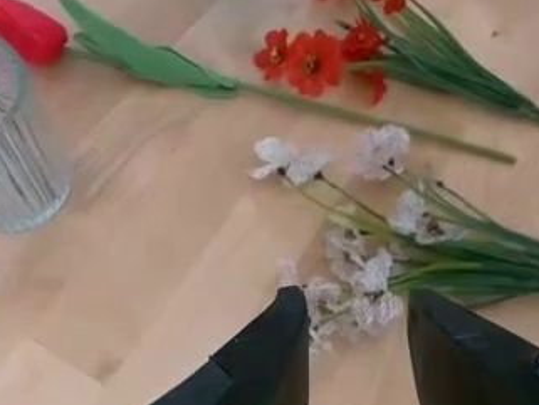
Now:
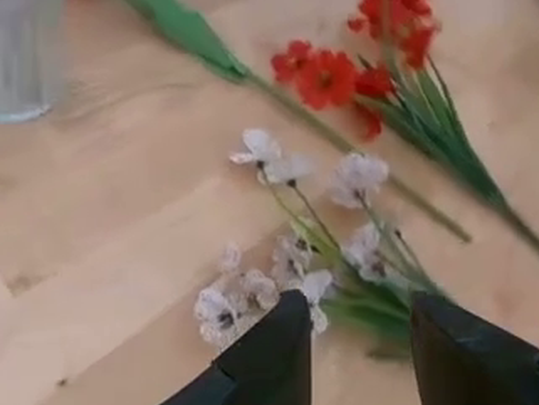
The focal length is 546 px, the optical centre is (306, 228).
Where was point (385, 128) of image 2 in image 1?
[390, 83]
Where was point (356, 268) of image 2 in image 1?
[412, 236]
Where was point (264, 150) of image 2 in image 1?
[280, 155]
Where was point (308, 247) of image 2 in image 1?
[357, 234]
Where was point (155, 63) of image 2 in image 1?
[145, 111]
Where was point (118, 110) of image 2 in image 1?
[129, 171]
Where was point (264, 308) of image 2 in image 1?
[336, 312]
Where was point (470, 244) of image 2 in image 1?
[517, 164]
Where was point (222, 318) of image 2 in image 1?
hidden
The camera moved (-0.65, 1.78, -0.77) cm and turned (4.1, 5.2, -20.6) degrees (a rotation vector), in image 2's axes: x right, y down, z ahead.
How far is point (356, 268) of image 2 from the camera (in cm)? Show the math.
Match in image 1: (412, 236)
Lens distortion: small
Without the rotation = (412, 236) rotated by (-4.1, -5.2, 20.6) degrees = (346, 302)
Disparity in y = 302 - 268 = 34 px
Pixels from centre = 302 - 228 = 74 px
Depth = (focal length · move down - pixels from centre · move ahead) / disparity = (546 · 1.78 - 74 · (-0.77)) / 34 = (971.88 - (-56.98)) / 34 = 1028.86 / 34 = 30.3 cm
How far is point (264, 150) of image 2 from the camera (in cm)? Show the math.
Match in image 1: (280, 155)
Lens distortion: small
Without the rotation = (280, 155) rotated by (-4.1, -5.2, 20.6) degrees = (252, 180)
Disparity in y = 180 - 150 = 30 px
Pixels from centre = 180 - 228 = -48 px
Depth = (focal length · move down - pixels from centre · move ahead) / disparity = (546 · 1.78 - (-48) · (-0.77)) / 30 = (971.88 - 36.96) / 30 = 934.92 / 30 = 31.2 cm
